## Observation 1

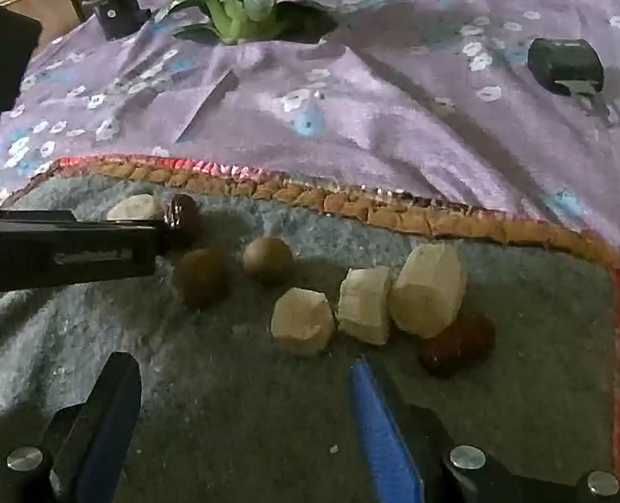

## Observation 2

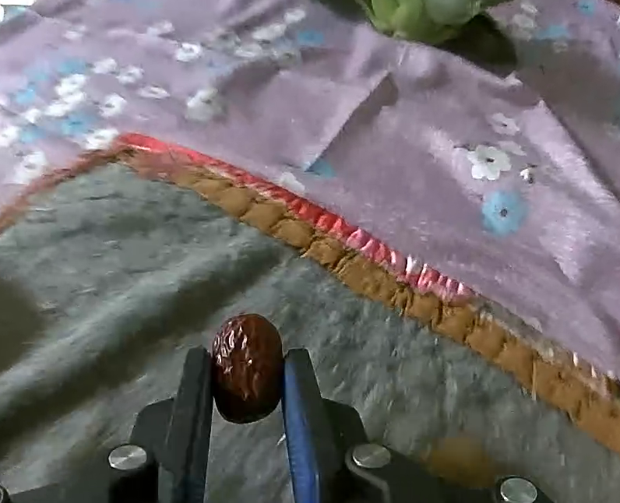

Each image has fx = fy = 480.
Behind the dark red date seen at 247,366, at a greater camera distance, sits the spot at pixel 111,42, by 21.5 cm.
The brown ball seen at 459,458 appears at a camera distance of 14.5 cm.
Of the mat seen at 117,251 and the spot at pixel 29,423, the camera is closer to the spot at pixel 29,423.
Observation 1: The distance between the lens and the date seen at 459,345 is 17.0 cm.
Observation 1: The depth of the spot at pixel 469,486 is 7.2 cm.
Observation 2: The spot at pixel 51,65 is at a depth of 31.5 cm.
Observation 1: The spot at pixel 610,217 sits 21.6 cm from the camera.
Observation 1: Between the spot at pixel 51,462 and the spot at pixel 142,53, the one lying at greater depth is the spot at pixel 142,53.
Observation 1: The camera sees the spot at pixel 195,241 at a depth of 24.7 cm.
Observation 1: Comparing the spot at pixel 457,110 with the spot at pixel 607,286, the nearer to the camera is the spot at pixel 607,286.
